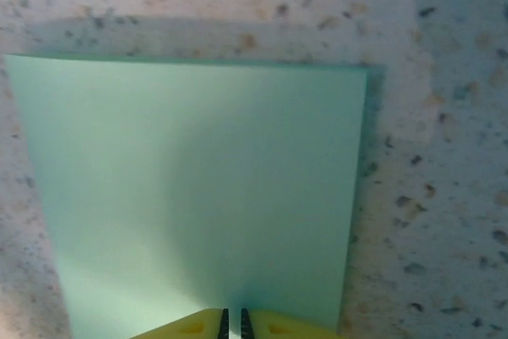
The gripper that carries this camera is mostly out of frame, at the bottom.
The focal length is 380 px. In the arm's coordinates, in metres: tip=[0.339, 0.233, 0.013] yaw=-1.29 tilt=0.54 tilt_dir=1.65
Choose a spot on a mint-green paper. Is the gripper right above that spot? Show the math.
Mint-green paper: at (194, 180)
Going straight down, the gripper lands at: (243, 317)
Error right in the image ~ -0.012 m
Error up in the image ~ 0.036 m
Image right, in the arm's axes = (cos(yaw), sin(yaw)) = (cos(-1.29), sin(-1.29)) = (0.277, -0.961)
Image up, in the arm's axes = (-sin(yaw), cos(yaw)) = (0.961, 0.277)
Move = error right * image right + error up * image up = -0.012 * (0.277, -0.961) + 0.036 * (0.961, 0.277) = (0.031, 0.022) m
Target = tip + move = (0.339, 0.233) + (0.031, 0.022) = (0.370, 0.255) m
Length of the move = sqrt(0.031**2 + 0.022**2) = 0.038 m
Lined up (within 0.02 m)? 0.038 >= 0.02, so no
